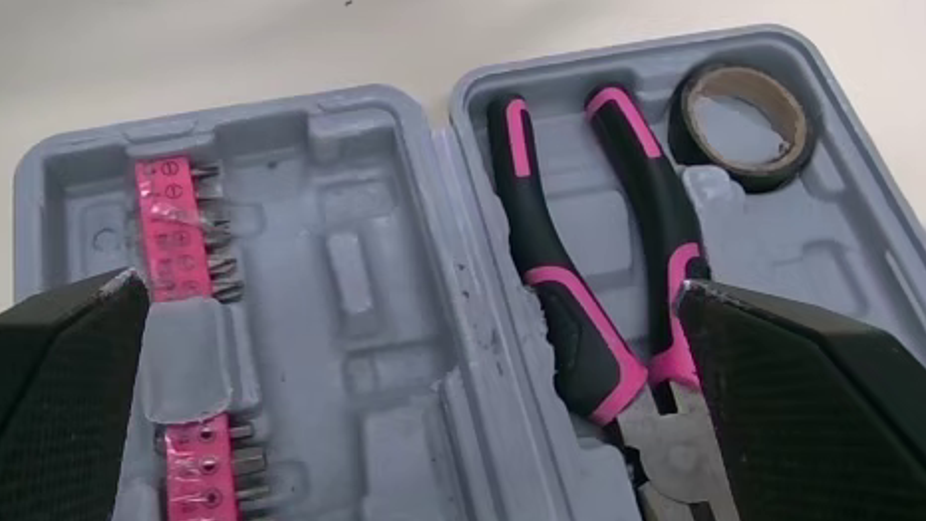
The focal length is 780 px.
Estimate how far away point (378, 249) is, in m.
0.21
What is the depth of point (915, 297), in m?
0.20
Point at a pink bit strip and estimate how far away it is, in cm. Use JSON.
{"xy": [628, 386], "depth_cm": 18.9}
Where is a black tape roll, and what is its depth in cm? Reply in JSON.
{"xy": [744, 84], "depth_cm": 23.9}
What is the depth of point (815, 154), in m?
0.23
